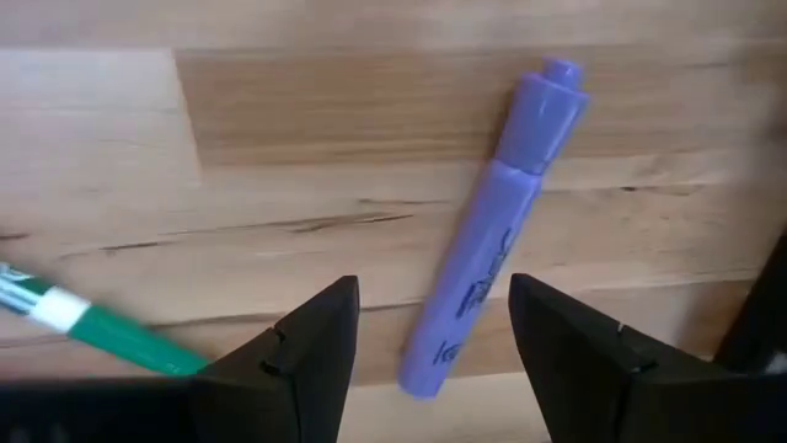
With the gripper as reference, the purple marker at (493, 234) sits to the right.
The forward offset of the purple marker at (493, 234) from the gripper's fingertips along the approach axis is 0.020 metres.
